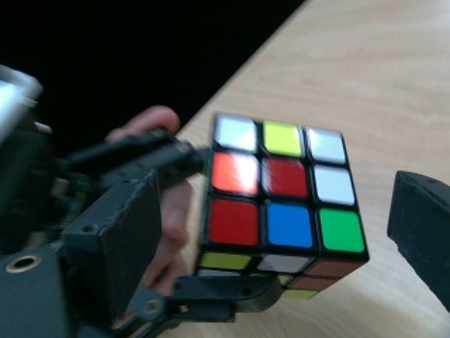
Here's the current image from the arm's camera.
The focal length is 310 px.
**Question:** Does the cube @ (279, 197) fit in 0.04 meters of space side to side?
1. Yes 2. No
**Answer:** 2. No

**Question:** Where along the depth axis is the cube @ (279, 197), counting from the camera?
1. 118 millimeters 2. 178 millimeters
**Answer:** 1. 118 millimeters

